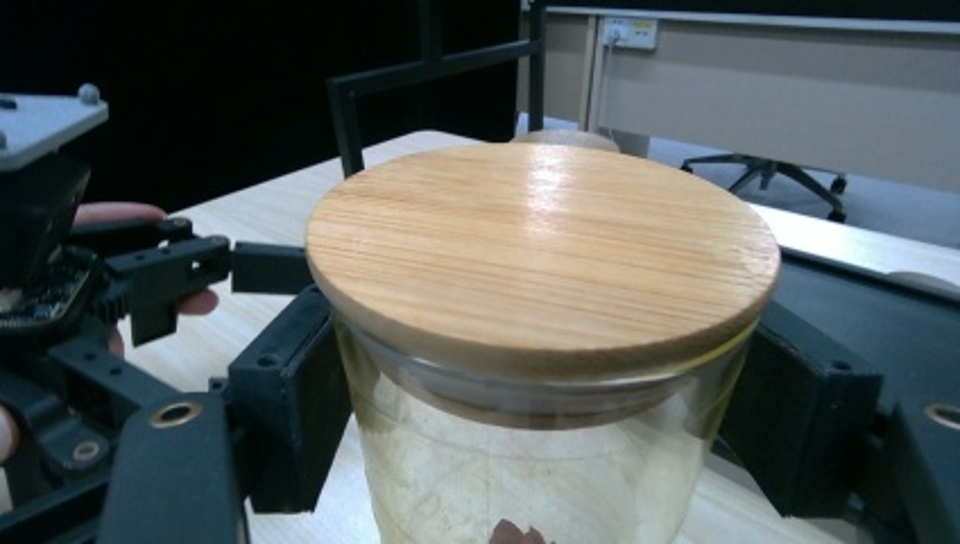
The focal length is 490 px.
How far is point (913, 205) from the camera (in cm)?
192.9
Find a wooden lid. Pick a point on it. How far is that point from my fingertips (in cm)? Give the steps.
Where the fingertips would meet: at (518, 301), depth ≈ 11.2 cm
Wooden lid: at (530, 261), depth ≈ 6.5 cm
Ahead = object depth − fingertip depth = 6.5 − 11.2 = -4.7 cm
Right of the fingertips ≈ -0.2 cm
Down from the fingertips ≈ -0.8 cm
Total distance = √(ahead² + right² + down²) = √((-4.7)² + (-0.2)² + (-0.8)²) = 4.8 cm
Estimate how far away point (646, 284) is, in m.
0.06
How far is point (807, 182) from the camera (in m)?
1.86
